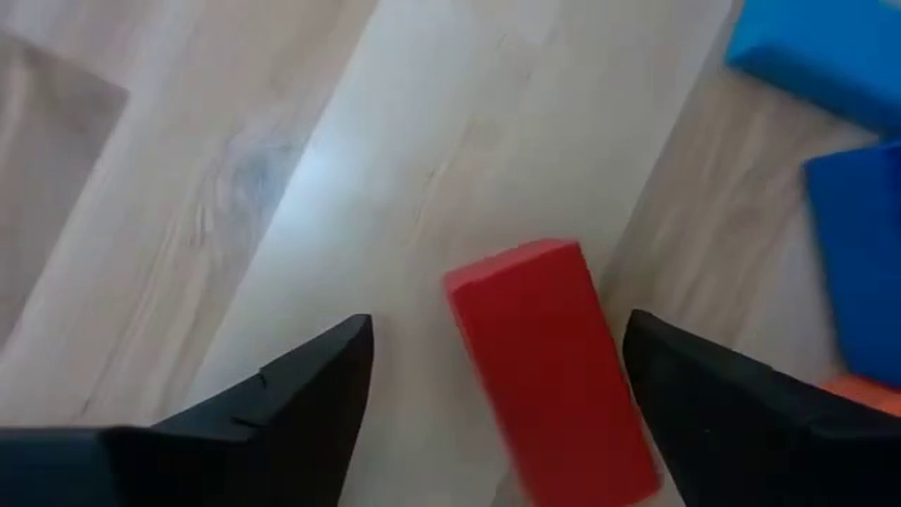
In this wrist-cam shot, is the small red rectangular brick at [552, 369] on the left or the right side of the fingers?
right

